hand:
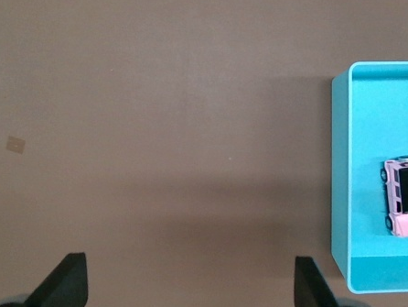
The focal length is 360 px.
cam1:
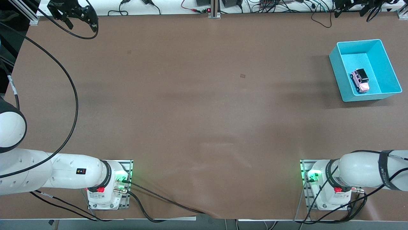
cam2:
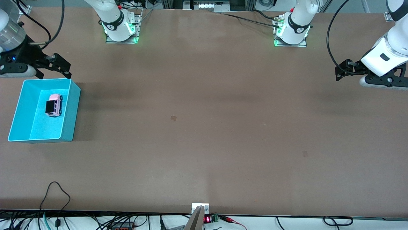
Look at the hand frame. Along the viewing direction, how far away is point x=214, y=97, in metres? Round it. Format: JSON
{"estimate_m": 0.56}
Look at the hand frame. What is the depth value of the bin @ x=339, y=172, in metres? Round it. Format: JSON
{"estimate_m": 0.51}
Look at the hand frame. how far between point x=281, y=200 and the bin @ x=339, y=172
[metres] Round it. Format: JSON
{"estimate_m": 0.11}
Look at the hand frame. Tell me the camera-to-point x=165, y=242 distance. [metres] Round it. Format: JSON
{"estimate_m": 0.59}
